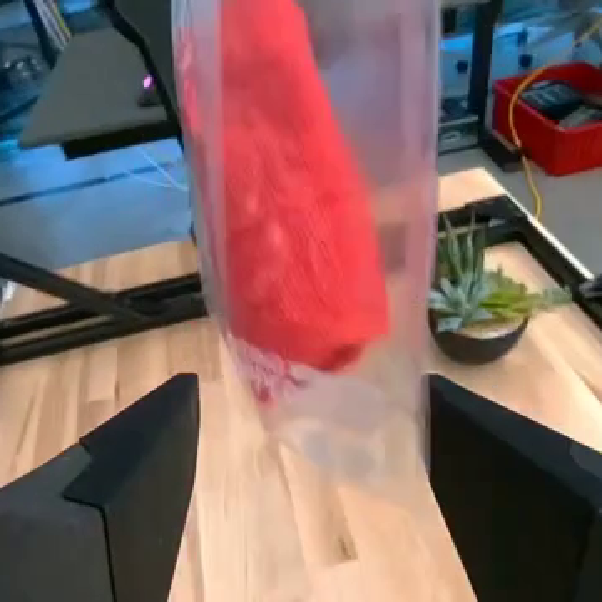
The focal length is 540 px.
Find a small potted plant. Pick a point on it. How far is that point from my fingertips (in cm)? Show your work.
Where the fingertips would meet: at (313, 395), depth ≈ 10.9 cm
Small potted plant: at (482, 303), depth ≈ 53.2 cm
Forward = object depth - fingertip depth = 53.2 - 10.9 = 42.3 cm
Right of the fingertips ≈ 20.7 cm
Down from the fingertips ≈ -1.9 cm
Distance = √(forward² + right² + down²) = √(42.3² + 20.7² + (-1.9)²) = 47.1 cm
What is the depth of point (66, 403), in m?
0.64
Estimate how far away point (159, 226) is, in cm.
244.5
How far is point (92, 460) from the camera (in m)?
0.07
